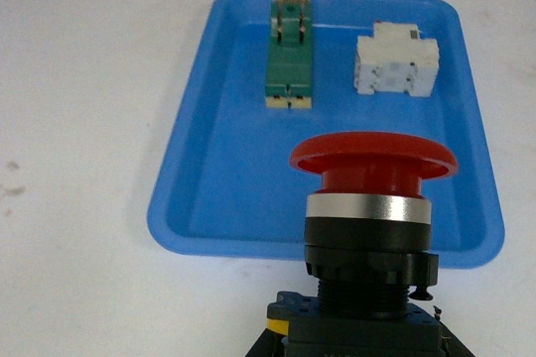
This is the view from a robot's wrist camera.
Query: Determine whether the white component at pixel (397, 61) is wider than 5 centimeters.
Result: Yep.
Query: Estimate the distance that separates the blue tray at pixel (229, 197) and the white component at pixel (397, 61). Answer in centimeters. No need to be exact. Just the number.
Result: 20
